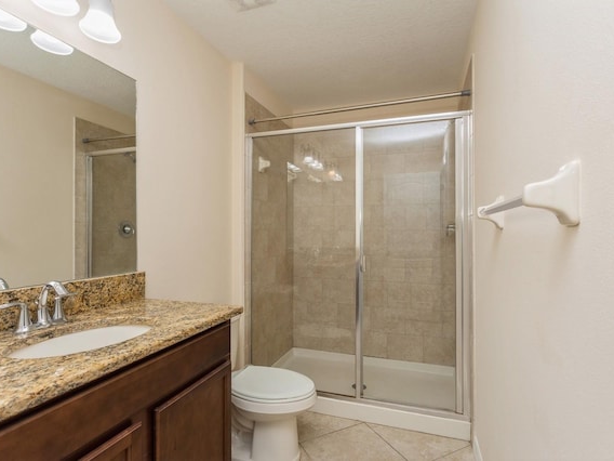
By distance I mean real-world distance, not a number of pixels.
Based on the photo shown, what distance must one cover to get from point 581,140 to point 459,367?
185 centimetres

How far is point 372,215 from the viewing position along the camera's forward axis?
2570mm

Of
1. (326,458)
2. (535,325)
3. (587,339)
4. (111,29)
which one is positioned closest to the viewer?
(587,339)

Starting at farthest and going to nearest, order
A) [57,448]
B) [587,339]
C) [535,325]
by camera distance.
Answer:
[535,325]
[57,448]
[587,339]

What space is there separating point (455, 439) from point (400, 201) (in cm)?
166

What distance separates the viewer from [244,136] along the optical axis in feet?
8.04

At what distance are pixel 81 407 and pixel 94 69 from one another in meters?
1.38

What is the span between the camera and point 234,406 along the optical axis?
67.2 inches

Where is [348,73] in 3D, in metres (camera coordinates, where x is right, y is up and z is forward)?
(0.32, 1.22, 2.49)

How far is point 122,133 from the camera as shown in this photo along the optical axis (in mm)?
1575

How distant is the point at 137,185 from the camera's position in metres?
1.64

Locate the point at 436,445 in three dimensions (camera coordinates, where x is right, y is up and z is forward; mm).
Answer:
(762, -1263, 1876)

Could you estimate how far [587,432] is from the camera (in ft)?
1.92

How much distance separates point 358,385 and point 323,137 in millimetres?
1902

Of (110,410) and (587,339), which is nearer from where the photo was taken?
(587,339)

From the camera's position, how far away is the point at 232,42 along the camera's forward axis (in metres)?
2.16

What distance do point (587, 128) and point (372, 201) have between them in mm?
1974

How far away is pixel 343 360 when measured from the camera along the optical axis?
2735 mm

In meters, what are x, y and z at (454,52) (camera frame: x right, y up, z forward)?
(1.02, 1.22, 2.19)

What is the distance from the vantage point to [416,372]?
2650mm

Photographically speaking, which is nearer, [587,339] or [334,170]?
[587,339]

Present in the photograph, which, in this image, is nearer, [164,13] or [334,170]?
[164,13]

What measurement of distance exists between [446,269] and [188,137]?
205cm
